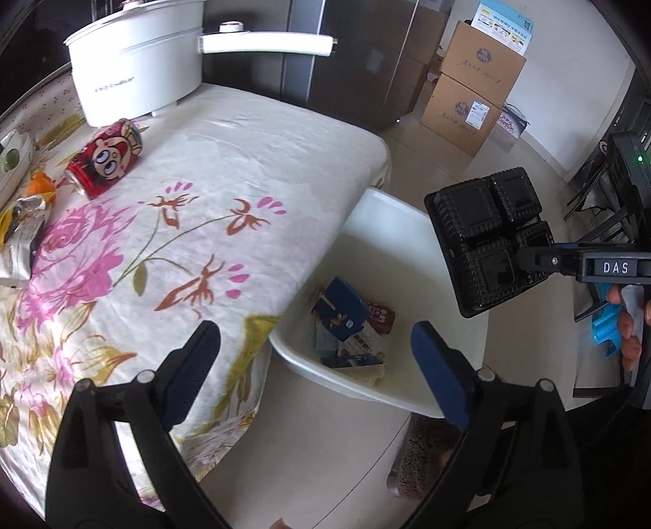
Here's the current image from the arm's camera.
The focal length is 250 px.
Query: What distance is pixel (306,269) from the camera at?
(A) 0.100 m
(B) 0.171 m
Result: (B)
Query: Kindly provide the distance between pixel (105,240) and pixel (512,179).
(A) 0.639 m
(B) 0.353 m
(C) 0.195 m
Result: (B)
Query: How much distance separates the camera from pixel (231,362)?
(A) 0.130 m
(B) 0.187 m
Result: (A)
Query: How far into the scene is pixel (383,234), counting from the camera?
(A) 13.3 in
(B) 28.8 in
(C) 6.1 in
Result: (A)
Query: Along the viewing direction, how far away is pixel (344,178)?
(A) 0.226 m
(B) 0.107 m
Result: (A)
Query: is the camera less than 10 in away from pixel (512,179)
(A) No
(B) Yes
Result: (B)
